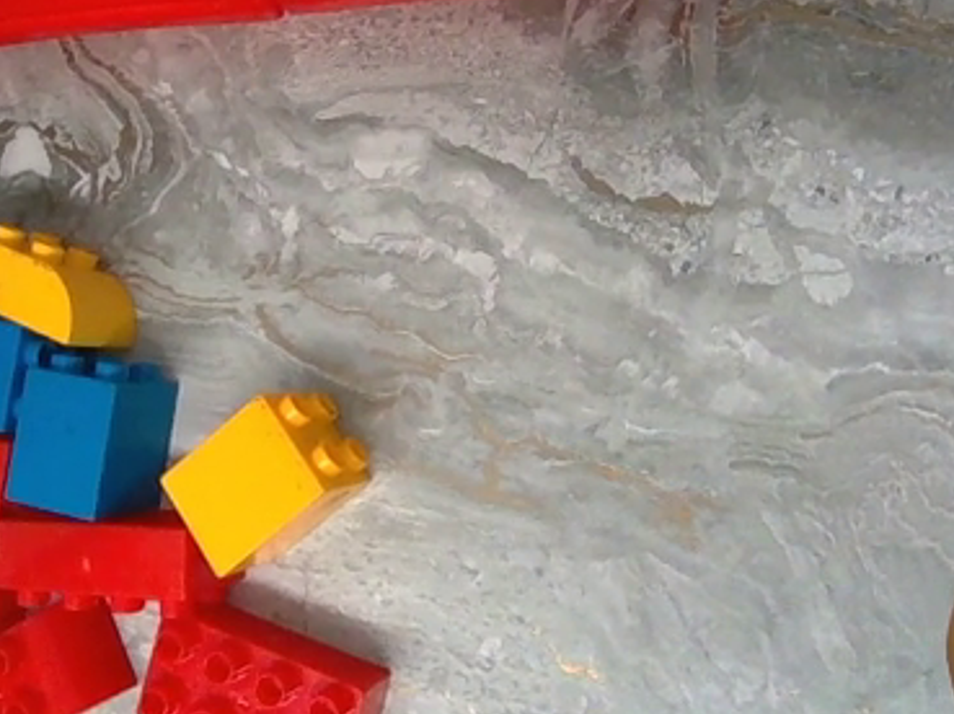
(1) A person stands in front of the camera, facing it. Which of their hands, right or left, is nearer to the yellow lego seen at (x=37, y=283)?
a: right
b: left
Solution: a
(2) If the photo is revealed on screen with a downward wipe, which of the yellow lego seen at (x=37, y=283) or the blue brick seen at (x=94, y=415) shows up first?
a: the blue brick
b: the yellow lego
Solution: b
